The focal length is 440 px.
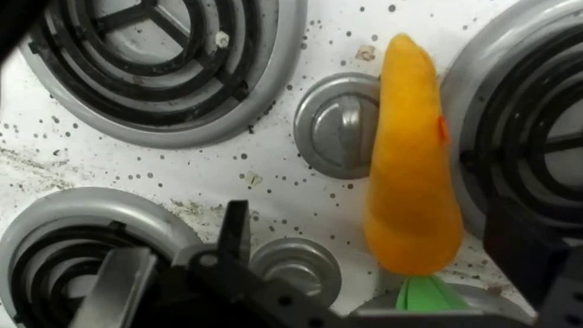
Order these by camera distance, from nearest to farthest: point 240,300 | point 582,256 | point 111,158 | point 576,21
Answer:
point 240,300 → point 582,256 → point 576,21 → point 111,158

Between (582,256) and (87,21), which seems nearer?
(582,256)

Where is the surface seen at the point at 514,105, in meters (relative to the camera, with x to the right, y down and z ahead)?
(0.097, -0.026, 0.189)

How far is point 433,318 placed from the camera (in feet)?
0.33

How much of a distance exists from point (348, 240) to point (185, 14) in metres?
0.14

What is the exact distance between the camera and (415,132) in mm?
172

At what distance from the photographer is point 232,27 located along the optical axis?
0.19 meters

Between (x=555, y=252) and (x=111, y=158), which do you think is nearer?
(x=555, y=252)

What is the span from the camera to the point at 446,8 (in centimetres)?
18.9

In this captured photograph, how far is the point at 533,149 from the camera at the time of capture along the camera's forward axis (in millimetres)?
192

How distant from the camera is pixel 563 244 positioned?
13.1 cm

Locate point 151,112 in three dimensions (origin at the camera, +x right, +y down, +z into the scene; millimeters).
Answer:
(-67, -24, 209)

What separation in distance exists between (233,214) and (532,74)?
0.453 ft

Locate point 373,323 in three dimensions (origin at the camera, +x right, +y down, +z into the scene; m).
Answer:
(0.018, 0.036, 0.097)

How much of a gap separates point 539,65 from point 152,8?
0.543ft

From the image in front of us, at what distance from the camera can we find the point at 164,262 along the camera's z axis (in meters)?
0.24

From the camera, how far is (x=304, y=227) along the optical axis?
23.8 cm

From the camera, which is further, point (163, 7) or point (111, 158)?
point (111, 158)

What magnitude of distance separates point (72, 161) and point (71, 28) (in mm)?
72

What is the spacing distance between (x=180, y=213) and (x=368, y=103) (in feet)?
0.39

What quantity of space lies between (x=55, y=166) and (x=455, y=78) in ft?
0.68

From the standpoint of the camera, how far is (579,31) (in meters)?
0.18

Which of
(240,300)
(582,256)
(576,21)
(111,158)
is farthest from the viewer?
(111,158)
